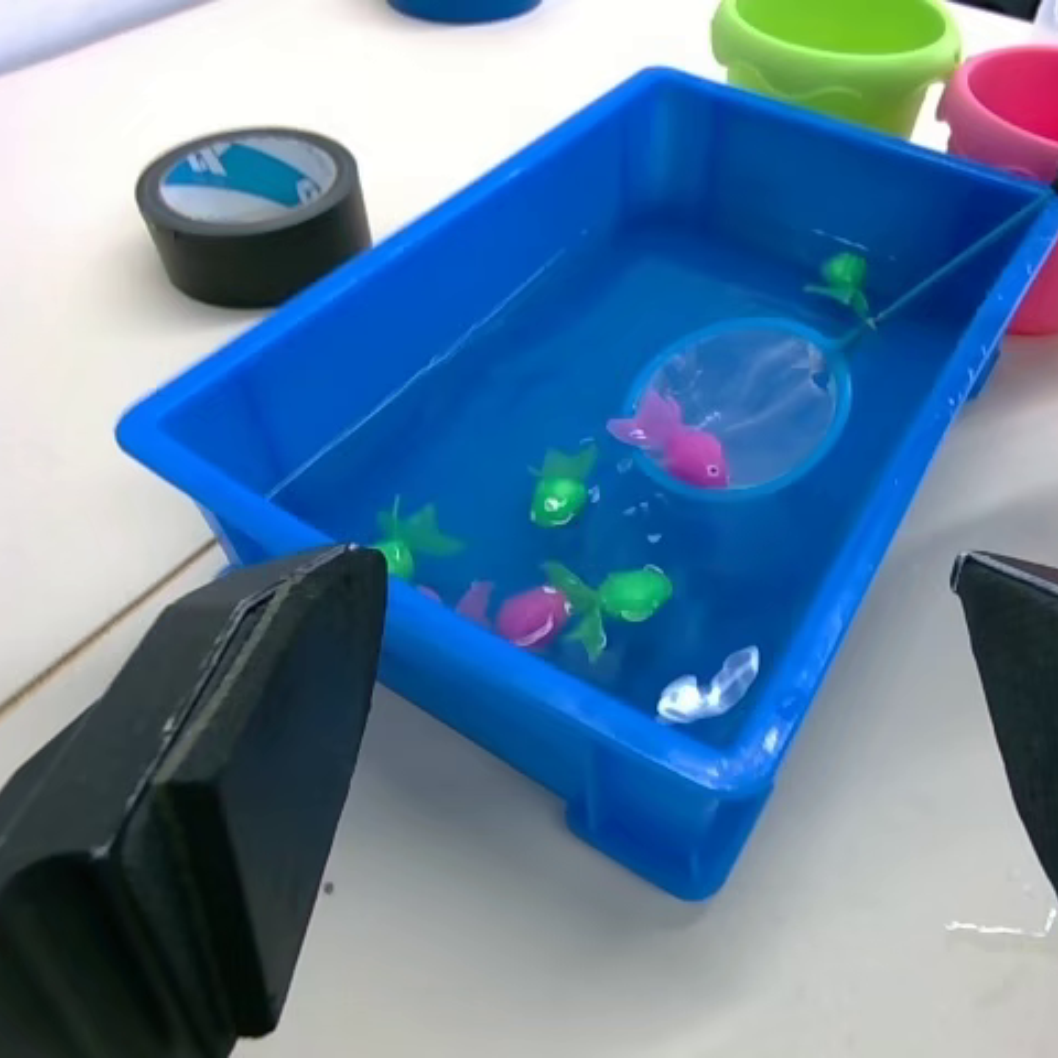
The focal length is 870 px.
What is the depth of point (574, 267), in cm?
37.8
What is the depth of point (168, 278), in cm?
39.8
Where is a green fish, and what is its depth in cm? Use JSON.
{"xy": [558, 494], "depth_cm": 28.3}
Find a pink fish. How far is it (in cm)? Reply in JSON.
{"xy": [686, 450], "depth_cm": 28.7}
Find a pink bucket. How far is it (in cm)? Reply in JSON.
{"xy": [1015, 104], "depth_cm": 40.4}
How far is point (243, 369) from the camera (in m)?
0.248
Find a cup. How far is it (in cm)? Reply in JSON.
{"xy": [854, 60], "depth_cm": 37.2}
